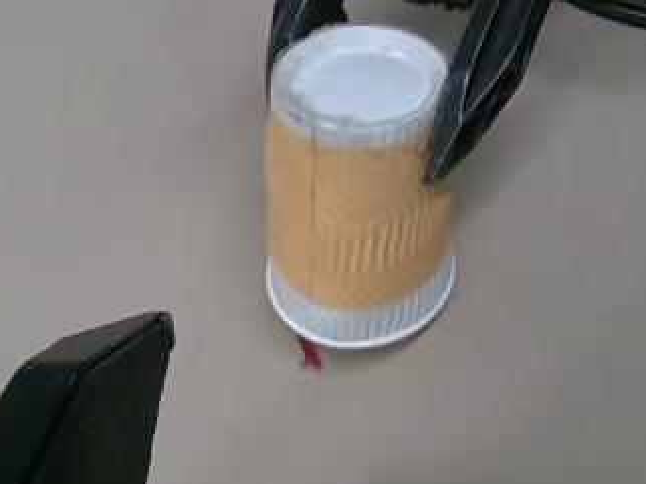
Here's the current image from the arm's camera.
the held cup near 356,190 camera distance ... 23.9cm
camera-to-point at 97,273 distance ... 31.2cm
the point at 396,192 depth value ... 24.2cm
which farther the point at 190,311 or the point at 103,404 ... the point at 190,311
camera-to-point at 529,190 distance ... 31.8cm
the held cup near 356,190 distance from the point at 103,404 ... 16.6cm
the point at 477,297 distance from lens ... 29.1cm
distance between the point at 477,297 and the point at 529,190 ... 5.6cm
